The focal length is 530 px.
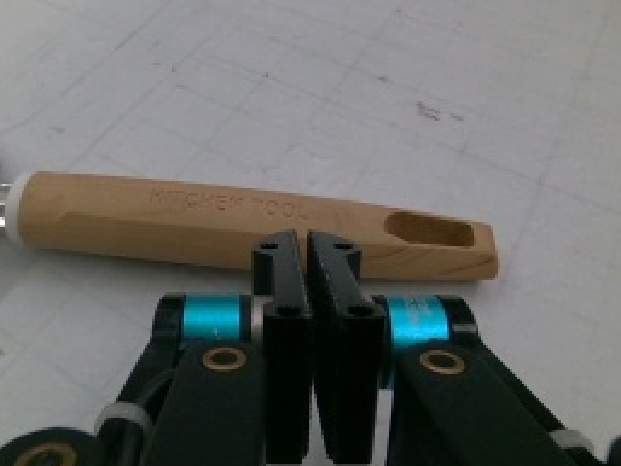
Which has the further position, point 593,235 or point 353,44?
point 353,44

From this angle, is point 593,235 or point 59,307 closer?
point 59,307

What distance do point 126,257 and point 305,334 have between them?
8.1cm

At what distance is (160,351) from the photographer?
7.1 centimetres

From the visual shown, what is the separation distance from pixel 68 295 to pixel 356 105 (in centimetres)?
10.9

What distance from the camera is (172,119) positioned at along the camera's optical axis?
169 millimetres

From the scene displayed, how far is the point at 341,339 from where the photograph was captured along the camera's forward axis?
7.2cm

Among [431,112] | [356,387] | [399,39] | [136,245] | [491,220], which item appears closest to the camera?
[356,387]

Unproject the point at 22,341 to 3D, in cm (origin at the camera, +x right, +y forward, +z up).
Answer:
(-7.1, 12.1, -2.7)

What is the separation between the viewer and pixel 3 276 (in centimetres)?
13.0

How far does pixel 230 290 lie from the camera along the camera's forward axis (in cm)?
13.0

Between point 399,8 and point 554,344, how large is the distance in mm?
142

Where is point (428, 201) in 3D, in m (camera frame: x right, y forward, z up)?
(0.034, 0.157, 0.009)

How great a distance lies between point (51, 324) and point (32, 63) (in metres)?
0.11

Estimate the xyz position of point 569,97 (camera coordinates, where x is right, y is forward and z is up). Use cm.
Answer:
(8.7, 18.9, 4.6)

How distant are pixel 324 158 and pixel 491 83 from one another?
0.07m

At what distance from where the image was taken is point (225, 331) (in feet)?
0.25

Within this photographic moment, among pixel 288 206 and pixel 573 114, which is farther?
pixel 573 114

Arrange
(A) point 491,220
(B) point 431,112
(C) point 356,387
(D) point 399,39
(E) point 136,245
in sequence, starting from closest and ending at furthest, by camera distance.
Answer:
(C) point 356,387, (E) point 136,245, (A) point 491,220, (B) point 431,112, (D) point 399,39

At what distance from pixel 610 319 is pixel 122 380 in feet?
0.40

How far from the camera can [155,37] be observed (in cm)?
19.3

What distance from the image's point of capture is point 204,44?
19.2 cm

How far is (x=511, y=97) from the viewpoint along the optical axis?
7.38 inches
